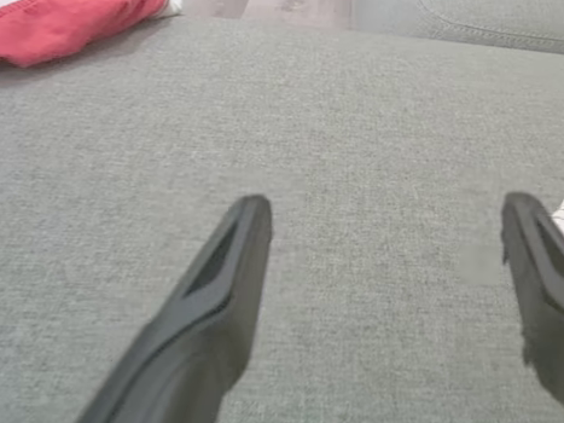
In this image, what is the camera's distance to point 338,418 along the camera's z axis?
0.172 m

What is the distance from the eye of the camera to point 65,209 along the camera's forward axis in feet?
0.773

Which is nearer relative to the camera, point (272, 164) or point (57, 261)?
point (57, 261)

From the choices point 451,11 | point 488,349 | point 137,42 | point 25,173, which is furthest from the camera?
point 451,11

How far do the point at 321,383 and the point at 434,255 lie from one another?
6.8 cm

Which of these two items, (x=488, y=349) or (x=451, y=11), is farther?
(x=451, y=11)

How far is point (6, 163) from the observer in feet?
0.843

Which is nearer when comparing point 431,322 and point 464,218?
point 431,322

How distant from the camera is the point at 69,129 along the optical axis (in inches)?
10.96

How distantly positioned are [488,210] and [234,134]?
0.120 m

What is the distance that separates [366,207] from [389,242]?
22 millimetres

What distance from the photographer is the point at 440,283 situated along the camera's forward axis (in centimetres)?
20.8

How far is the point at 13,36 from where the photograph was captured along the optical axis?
0.315 metres

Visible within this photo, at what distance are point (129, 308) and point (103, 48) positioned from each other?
0.205 metres

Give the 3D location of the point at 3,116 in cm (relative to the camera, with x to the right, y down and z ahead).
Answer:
(-12.4, -4.3, 28.6)

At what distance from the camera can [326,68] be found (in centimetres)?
34.6

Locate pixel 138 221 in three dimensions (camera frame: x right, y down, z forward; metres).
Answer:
(-0.051, 0.004, 0.231)

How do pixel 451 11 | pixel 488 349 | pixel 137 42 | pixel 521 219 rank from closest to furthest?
1. pixel 521 219
2. pixel 488 349
3. pixel 137 42
4. pixel 451 11

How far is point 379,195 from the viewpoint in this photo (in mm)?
245

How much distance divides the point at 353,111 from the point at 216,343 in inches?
9.19

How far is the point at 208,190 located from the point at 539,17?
491mm

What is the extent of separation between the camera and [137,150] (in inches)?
10.51

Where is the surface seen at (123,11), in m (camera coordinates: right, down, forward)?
(-0.090, -0.116, 0.354)
